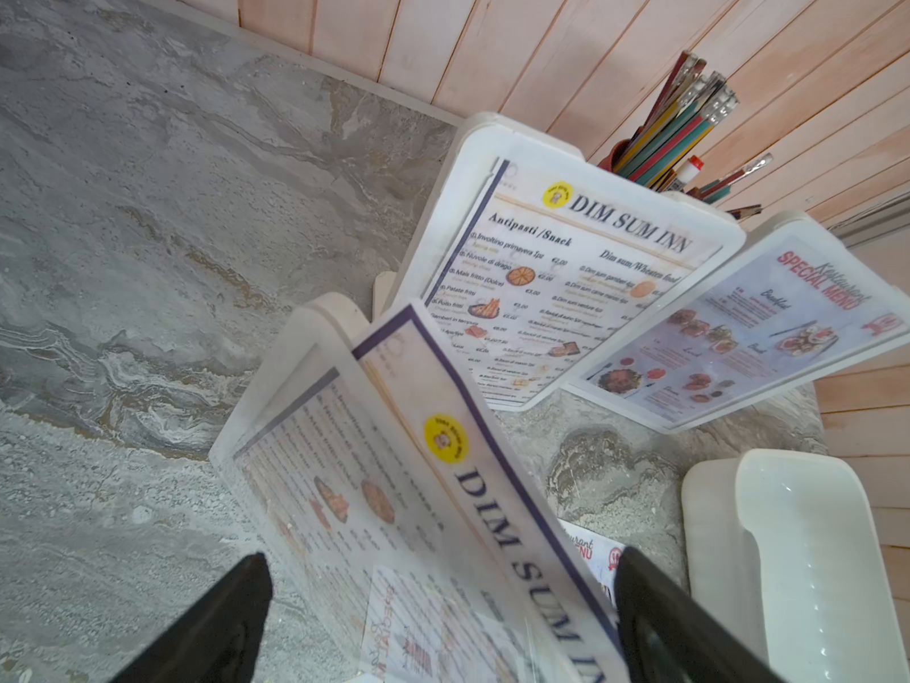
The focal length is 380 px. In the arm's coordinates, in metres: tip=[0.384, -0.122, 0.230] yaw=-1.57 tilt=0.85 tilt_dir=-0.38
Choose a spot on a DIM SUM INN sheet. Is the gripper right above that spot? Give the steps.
DIM SUM INN sheet: at (495, 501)
Where the gripper would land: (410, 549)
Offset right in the picture ≈ 0.010 m
Offset up in the picture ≈ 0.014 m
Picture right, in the arm's axes = (cos(yaw), sin(yaw)) = (cos(-1.57), sin(-1.57)) = (0.001, -1.000)
Picture up, in the arm's axes = (-sin(yaw), cos(yaw)) = (1.000, 0.001)
Move = offset right × picture right + offset up × picture up = 0.010 × (0.001, -1.000) + 0.014 × (1.000, 0.001) = (0.014, -0.010) m
Goal = tip + move = (0.384, -0.122) + (0.014, -0.010) = (0.398, -0.132) m
Length of the move = √(0.014² + (-0.010)²) = 0.017 m
Lined up (within 0.02 m)? 0.017 < 0.02, so yes
